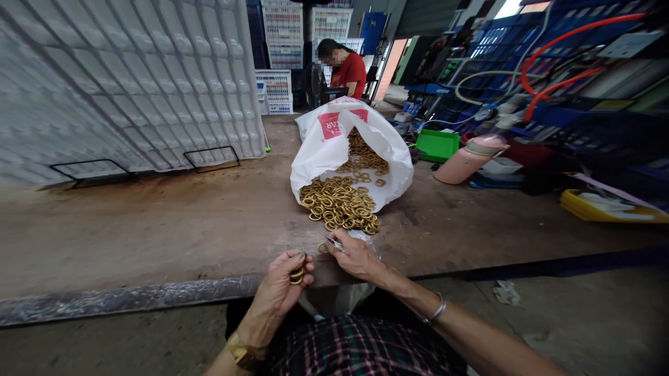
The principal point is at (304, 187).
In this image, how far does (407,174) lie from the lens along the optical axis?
1.167 feet

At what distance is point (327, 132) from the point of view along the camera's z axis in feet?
1.698

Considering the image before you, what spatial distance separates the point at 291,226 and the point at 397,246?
246 mm

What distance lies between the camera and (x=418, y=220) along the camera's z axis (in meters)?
0.414

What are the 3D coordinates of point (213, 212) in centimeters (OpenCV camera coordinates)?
(-24.2, 8.8, 43.1)

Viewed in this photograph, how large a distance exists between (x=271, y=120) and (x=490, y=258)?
3.778 feet

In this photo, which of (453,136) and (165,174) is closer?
(165,174)

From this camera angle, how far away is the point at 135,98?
1.181 ft

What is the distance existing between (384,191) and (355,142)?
1.016 feet

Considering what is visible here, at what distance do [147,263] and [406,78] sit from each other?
3.754ft

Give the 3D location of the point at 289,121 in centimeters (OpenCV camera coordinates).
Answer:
(-9.3, -52.4, 97.7)

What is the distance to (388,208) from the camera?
1.463ft

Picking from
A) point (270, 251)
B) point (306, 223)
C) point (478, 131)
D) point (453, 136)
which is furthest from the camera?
point (453, 136)

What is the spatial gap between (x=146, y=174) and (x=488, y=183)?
1140mm

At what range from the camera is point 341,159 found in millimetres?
410

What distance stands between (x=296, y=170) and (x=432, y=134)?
0.687 meters

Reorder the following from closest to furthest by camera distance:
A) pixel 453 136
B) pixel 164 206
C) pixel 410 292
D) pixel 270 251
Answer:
pixel 410 292 → pixel 270 251 → pixel 164 206 → pixel 453 136

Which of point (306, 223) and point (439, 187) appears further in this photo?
point (439, 187)

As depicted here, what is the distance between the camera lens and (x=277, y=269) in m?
0.260

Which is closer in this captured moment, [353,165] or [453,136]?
[353,165]

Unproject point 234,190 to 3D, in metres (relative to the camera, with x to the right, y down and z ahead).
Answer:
(-0.213, 0.015, 0.497)

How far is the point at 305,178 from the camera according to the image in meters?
0.411

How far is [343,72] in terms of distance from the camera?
137.8 cm
